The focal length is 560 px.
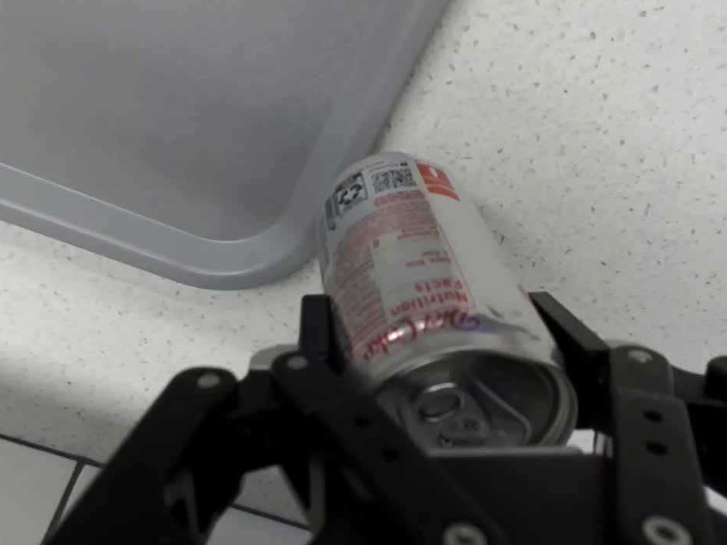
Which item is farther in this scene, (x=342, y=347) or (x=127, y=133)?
(x=127, y=133)

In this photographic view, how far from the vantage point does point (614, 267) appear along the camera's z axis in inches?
12.10

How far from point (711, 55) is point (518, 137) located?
0.083m

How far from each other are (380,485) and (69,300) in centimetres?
28.3

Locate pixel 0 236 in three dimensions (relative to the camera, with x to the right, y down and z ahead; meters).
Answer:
(-0.189, -0.019, 0.282)

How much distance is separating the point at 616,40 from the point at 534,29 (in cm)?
3.5

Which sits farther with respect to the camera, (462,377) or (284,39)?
(284,39)

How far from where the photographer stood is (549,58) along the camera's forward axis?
0.246 meters

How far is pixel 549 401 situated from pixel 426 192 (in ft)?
0.241

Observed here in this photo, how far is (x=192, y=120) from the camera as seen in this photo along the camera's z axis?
24.9 cm

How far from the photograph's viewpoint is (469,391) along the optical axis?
0.139 meters

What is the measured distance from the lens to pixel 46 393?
0.344 metres

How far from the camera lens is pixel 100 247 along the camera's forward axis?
0.266 metres

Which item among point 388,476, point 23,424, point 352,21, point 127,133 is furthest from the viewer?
point 23,424

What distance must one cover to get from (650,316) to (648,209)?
0.229 ft

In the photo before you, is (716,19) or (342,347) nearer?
(342,347)

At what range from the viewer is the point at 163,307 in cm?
31.1

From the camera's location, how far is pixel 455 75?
0.248 metres

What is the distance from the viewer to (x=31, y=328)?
12.43 inches

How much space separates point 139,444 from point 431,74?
203 mm

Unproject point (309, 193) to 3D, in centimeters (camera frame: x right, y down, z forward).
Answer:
(-2.6, -3.8, 26.6)

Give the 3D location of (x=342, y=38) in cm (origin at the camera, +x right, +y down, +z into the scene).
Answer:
(-0.9, -9.8, 23.3)

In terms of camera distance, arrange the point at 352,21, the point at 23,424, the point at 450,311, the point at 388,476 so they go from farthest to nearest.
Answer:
the point at 23,424 → the point at 352,21 → the point at 450,311 → the point at 388,476
